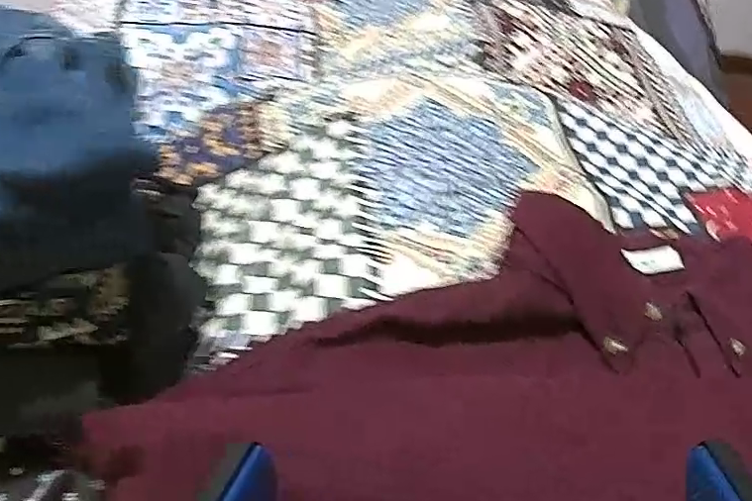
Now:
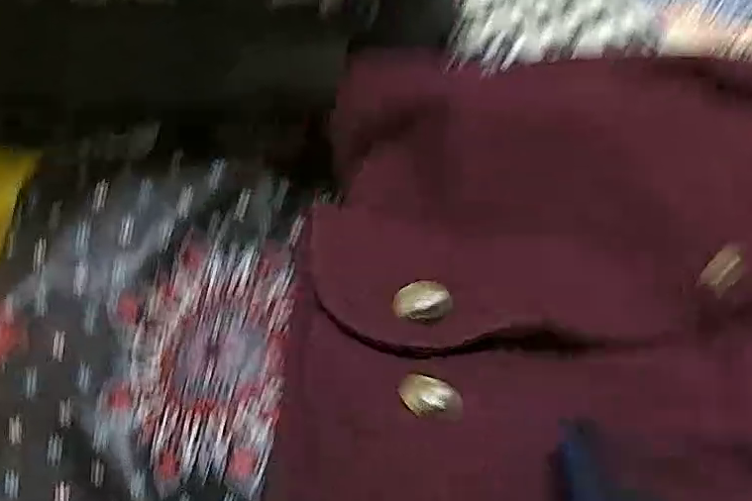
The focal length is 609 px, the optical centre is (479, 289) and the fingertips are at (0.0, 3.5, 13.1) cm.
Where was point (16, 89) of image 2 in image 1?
out of view
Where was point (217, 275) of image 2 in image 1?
out of view
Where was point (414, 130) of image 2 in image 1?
[141, 466]
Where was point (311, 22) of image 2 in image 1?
[79, 348]
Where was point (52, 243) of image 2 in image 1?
out of view
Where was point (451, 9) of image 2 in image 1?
[199, 296]
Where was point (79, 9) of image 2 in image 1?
out of view
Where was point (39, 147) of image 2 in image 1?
out of view
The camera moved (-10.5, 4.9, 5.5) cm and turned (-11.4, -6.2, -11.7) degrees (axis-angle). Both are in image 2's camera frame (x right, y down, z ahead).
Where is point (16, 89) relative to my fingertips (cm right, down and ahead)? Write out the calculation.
In image 1: out of view, so can't triangulate
Estimated depth ≈ 18.8 cm
Right of the camera ≈ -19.2 cm
Down from the camera ≈ -8.3 cm
From the fingertips = (right, down, depth) − fingertips = (-19.2, -8.3, 18.8) − (0.0, 3.5, 13.1) = (-19.2, -11.8, 5.7) cm
Between the fingers? no
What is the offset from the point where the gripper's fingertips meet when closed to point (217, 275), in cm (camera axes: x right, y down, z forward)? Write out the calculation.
In image 1: out of view, so can't triangulate
Estimated depth ≈ 22.4 cm
Right of the camera ≈ -10.3 cm
Down from the camera ≈ -0.5 cm
From the fingertips = (right, down, depth) − fingertips = (-10.3, -0.5, 22.4) − (0.0, 3.5, 13.1) = (-10.3, -4.0, 9.3) cm
Between the fingers? no
